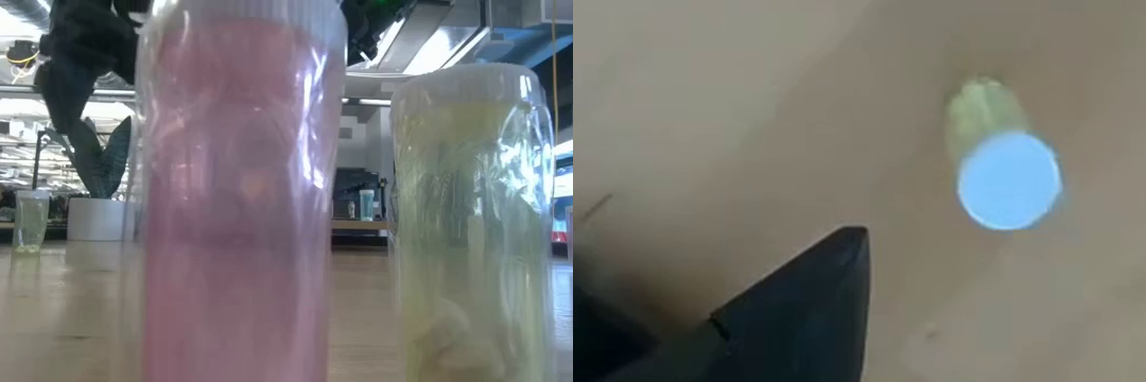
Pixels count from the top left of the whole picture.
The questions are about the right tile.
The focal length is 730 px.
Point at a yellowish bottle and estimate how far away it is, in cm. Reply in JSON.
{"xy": [1002, 167], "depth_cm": 19.2}
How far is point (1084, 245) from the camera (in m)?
0.275
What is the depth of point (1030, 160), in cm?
19.3
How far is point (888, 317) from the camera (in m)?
0.280
